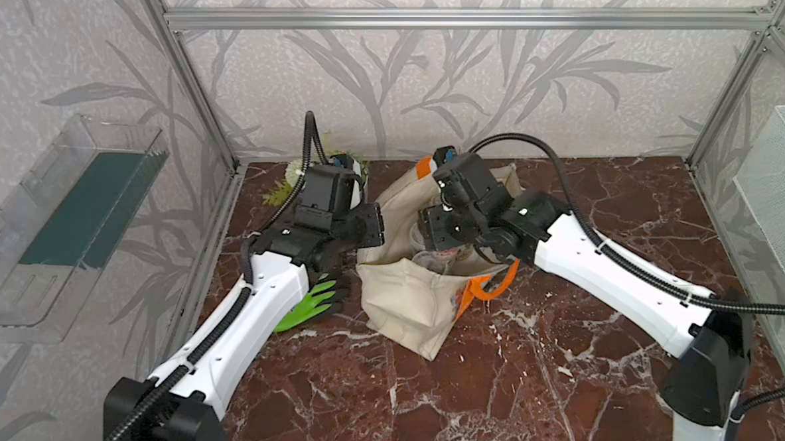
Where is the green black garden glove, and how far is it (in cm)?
(311, 306), 96.1 cm
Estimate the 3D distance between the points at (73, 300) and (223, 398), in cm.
31.6
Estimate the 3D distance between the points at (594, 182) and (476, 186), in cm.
68.0
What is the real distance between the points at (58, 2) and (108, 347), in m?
0.56
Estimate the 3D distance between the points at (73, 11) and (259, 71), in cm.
35.7
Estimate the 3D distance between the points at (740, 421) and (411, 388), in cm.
52.2
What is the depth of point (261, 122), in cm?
118.7
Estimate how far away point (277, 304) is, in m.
0.53
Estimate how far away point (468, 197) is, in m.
0.61
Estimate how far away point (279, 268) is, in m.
0.54
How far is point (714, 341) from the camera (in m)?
0.46
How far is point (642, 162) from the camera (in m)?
1.25
